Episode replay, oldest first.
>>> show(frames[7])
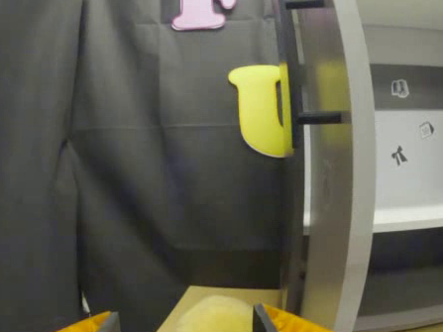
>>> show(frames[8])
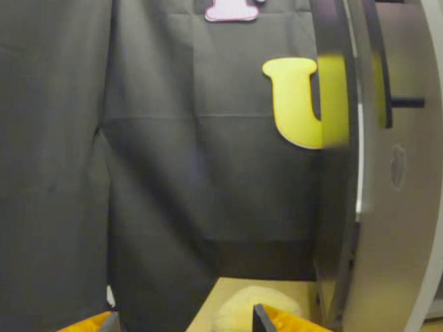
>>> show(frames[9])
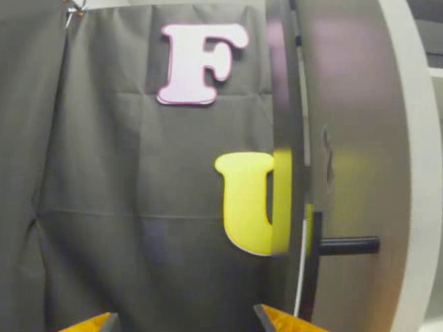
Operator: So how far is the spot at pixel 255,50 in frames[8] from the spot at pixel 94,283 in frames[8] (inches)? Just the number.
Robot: 43.6
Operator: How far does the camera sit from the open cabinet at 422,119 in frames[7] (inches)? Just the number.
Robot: 27.0
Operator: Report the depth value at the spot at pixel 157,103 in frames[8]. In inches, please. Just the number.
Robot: 42.9
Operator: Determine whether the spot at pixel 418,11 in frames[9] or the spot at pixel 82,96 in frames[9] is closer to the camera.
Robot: spot at pixel 418,11 in frames[9]
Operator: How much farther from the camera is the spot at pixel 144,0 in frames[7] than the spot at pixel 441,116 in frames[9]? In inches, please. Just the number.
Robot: 20.9
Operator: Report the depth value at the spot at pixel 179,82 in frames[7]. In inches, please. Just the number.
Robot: 42.7
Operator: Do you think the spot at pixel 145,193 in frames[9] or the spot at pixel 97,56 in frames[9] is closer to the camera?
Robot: spot at pixel 145,193 in frames[9]
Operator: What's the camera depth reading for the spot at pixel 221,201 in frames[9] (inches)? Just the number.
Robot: 38.3
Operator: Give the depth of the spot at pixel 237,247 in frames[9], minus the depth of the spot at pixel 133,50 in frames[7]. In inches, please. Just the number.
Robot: -7.1
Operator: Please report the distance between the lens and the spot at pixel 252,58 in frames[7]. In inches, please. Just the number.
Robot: 42.0
